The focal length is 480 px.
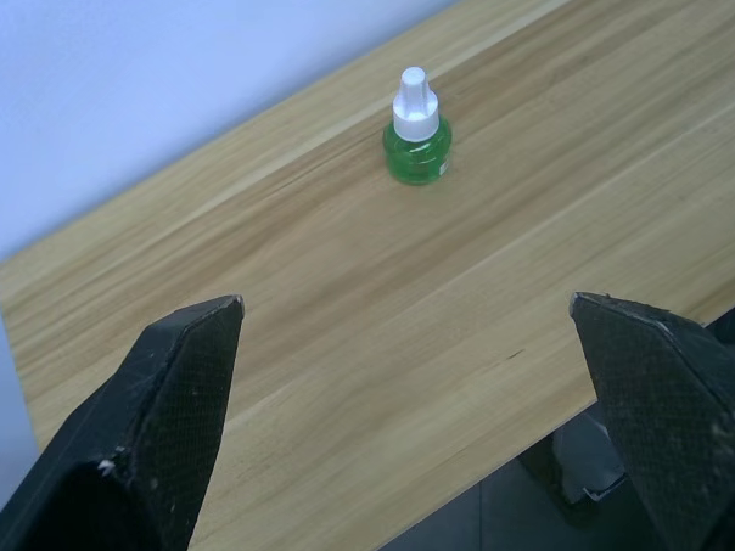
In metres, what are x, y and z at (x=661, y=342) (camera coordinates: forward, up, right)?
(0.073, -0.010, 0.045)

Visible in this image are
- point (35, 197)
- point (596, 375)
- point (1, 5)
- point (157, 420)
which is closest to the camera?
point (157, 420)

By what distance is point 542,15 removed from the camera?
355mm

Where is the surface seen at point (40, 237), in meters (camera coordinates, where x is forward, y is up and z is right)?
(0.349, 0.028, -0.240)

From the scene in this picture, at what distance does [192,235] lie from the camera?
334mm

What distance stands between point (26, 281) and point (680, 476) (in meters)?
0.41

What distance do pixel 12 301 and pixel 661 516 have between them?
408mm

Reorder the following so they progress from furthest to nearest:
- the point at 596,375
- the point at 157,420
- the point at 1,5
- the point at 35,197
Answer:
the point at 35,197, the point at 1,5, the point at 596,375, the point at 157,420

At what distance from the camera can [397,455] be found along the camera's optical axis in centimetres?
25.2

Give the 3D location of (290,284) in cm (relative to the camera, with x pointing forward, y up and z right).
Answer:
(30.1, -0.5, -4.8)

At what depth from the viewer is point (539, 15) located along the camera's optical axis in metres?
0.36

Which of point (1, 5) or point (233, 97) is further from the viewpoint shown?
point (233, 97)

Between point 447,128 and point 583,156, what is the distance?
89 millimetres

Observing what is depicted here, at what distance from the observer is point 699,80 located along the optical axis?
307mm

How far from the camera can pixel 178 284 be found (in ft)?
1.05

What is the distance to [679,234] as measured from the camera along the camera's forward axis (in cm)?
27.1

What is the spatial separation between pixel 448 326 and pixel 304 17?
24.1 cm

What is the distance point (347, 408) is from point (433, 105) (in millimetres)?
176

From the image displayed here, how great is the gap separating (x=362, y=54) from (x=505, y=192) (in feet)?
0.60

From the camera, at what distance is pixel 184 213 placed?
1.129 feet

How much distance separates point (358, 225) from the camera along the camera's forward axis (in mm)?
309

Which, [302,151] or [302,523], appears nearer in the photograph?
[302,523]

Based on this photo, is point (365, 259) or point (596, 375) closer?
point (596, 375)
